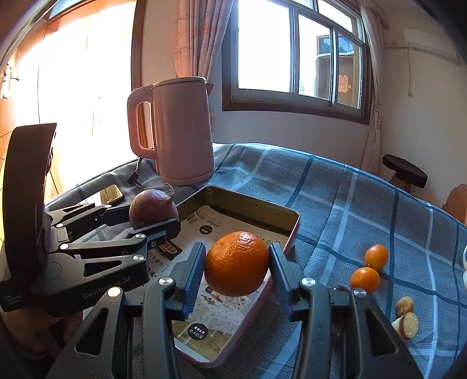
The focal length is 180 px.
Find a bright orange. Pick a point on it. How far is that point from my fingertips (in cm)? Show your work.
Where the fingertips would meet: at (236, 250), depth ≈ 12.9 cm
Bright orange: at (237, 263), depth ≈ 9.9 cm
Forward = object depth - fingertip depth = 9.9 - 12.9 = -3.0 cm
Right of the fingertips ≈ 0.0 cm
Down from the fingertips ≈ 0.0 cm
Total distance = sqrt(forward^2 + right^2 + down^2) = sqrt((-3.0)^2 + 0.0^2 + 0.0^2) = 3.0 cm
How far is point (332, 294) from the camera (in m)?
0.066
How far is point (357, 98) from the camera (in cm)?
151.2
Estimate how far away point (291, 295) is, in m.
0.069
